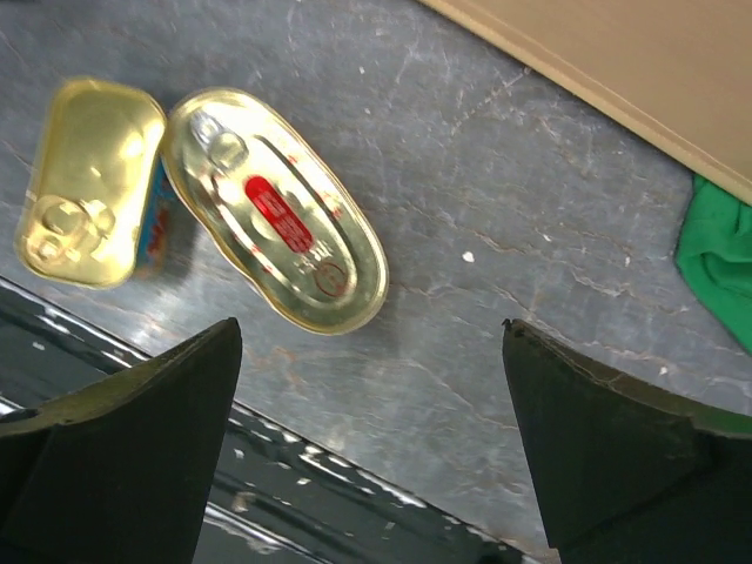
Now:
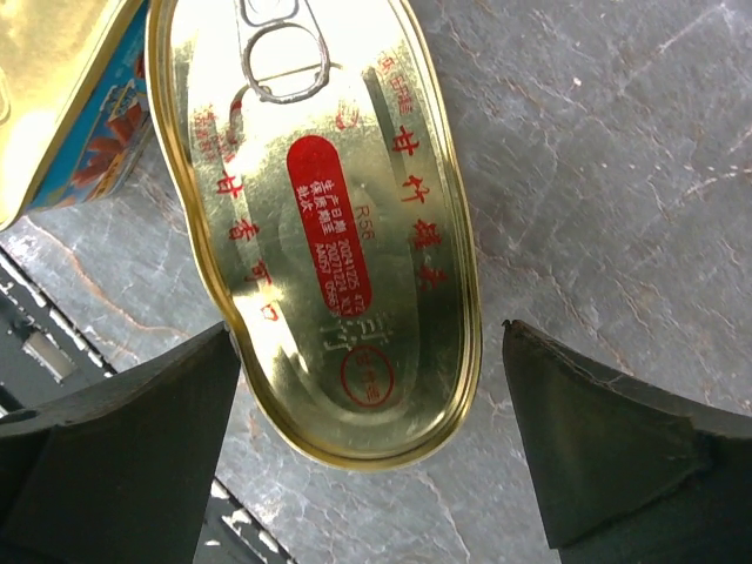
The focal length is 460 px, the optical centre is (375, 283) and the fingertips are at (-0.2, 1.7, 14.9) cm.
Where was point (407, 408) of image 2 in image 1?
[359, 286]
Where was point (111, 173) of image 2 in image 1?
[160, 251]
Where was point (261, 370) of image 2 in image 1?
[277, 299]
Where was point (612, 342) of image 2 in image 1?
[466, 225]
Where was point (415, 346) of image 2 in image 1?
[345, 251]
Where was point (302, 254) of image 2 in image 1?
[270, 232]
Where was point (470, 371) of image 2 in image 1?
[378, 250]
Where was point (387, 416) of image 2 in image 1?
[351, 296]
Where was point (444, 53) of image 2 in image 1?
[298, 127]
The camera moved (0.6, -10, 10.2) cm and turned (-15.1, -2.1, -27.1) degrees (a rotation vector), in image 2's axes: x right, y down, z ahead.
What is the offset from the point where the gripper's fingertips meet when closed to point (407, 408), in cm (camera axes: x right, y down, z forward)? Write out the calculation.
Same point in image 1: (359, 286)
Lens distortion: small
Corrected for the turn = (359, 286) rotated by (15.1, 2.1, 27.1) degrees = (404, 163)
Disparity in y = 163 − 408 = -245 px
Pixels from centre = 163 − 283 = -120 px
Depth = (focal length × move down − pixels from centre × move ahead) / disparity = (460 × (-10) − (-120) × 10.2) / (-245) = (-4600 − (-1224)) / (-245) = -3376 / (-245) = 13.8 cm
Right of the camera = (x − centre x) × depth / focal length = (407 − 375) × 13.8 / 460 = 1.0 cm
Down from the camera = (y − centre y) × depth / focal length = (408 − 283) × 13.8 / 460 = 3.8 cm
Offset = (right, down, depth) − fingertips = (1.0, 3.8, 13.8) − (-0.2, 1.7, 14.9) = (1.2, 2.1, -1.1) cm
Between the fingers? yes
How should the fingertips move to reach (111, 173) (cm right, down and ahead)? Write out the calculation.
Same point in image 1: (160, 251)
Lens distortion: small
Corrected for the turn = (160, 251) rotated by (15.1, 2.1, 27.1) degrees = (233, 30)
Disparity in y = 30 − 173 = -143 px
Pixels from centre = 30 − 283 = -253 px
Depth = (focal length × move down − pixels from centre × move ahead) / disparity = (460 × (-10) − (-253) × 10.2) / (-143) = (-4600 − (-2580.6)) / (-143) = -2019.4 / (-143) = 14.1 cm
Right of the camera = (x − centre x) × depth / focal length = (111 − 375) × 14.1 / 460 = -8.1 cm
Down from the camera = (y − centre y) × depth / focal length = (173 − 283) × 14.1 / 460 = -3.4 cm
Offset = (right, down, depth) − fingertips = (-8.1, -3.4, 14.1) − (-0.2, 1.7, 14.9) = (-7.9, -5.1, -0.8) cm
Between the fingers? no
